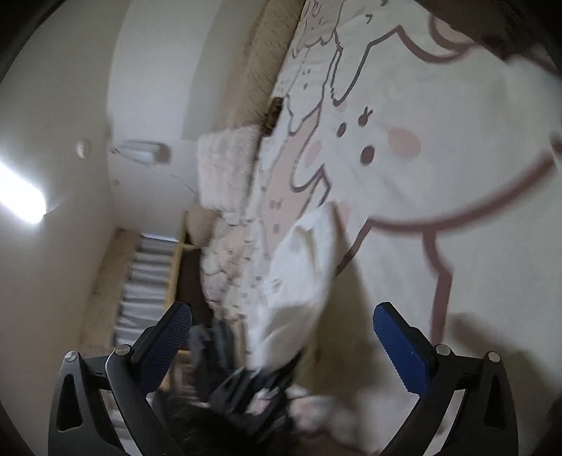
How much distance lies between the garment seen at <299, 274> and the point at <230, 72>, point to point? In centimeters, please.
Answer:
105.7
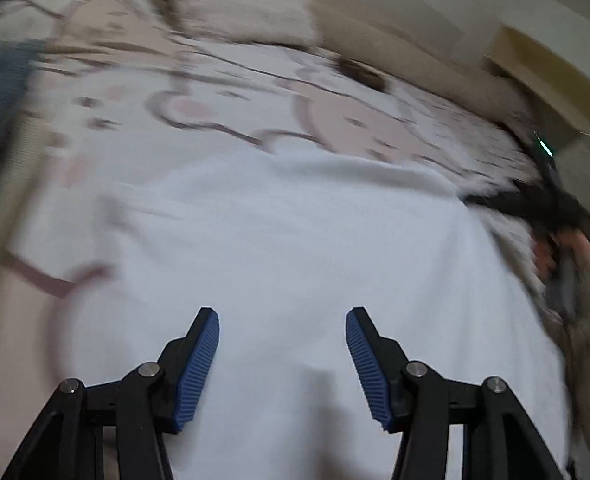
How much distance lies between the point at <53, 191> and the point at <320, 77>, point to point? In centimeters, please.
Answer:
51.2
